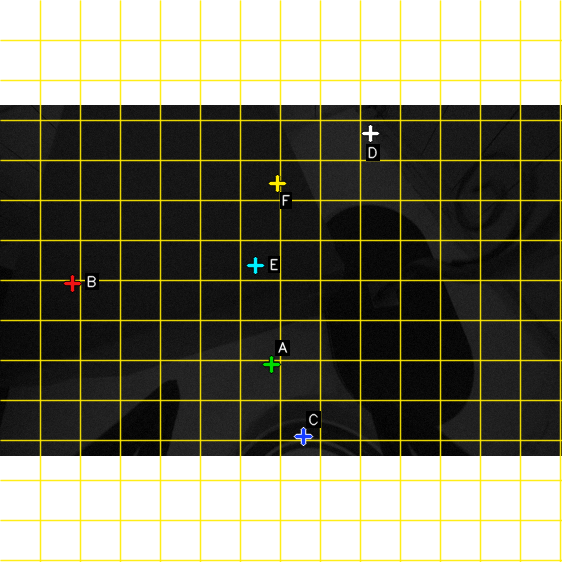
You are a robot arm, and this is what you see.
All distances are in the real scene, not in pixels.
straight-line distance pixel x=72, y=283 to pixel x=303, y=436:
0.219 metres
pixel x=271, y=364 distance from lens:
0.214 metres
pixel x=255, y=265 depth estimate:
0.127 metres
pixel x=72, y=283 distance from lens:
0.144 metres
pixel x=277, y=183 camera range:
0.149 metres
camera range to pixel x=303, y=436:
0.176 metres
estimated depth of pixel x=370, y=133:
0.318 metres
